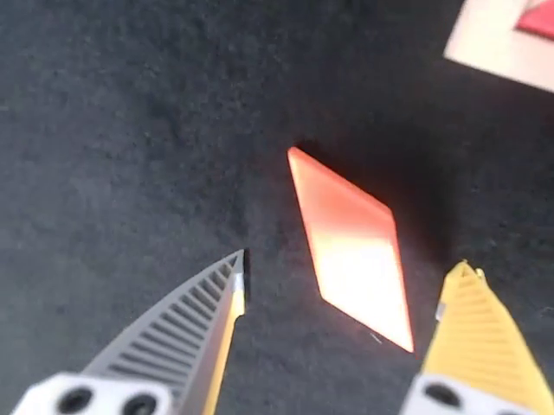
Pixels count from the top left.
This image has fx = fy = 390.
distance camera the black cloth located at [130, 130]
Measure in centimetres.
12.6 centimeters

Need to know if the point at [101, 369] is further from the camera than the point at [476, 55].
Nope

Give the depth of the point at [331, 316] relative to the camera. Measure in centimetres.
14.2 centimeters

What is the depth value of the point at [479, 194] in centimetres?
11.5 centimeters

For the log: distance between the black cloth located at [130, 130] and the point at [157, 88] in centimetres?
1.7 centimeters

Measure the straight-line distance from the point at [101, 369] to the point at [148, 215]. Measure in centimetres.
6.5 centimeters

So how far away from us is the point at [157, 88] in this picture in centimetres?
12.0 centimeters

